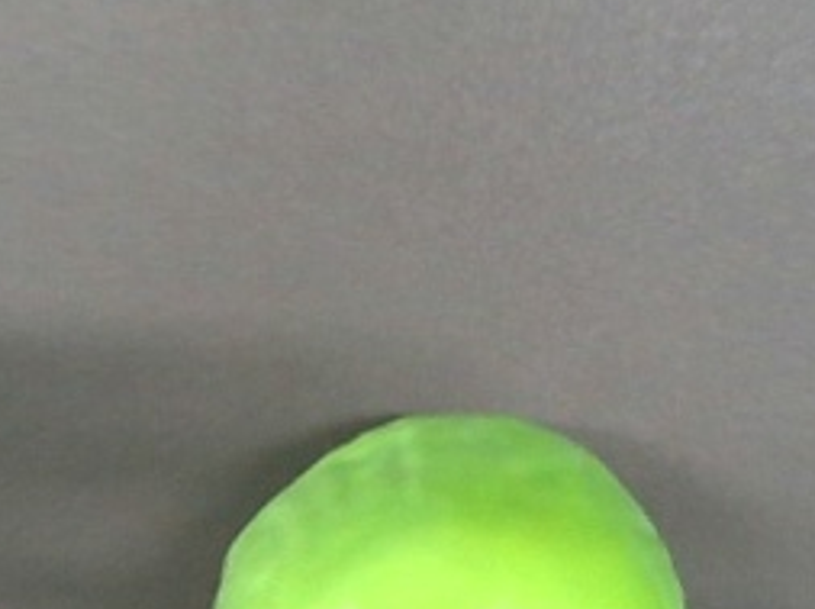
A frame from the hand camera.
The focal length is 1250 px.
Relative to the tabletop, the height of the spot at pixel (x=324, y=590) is 63 mm.
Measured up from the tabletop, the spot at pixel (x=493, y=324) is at 0 mm.
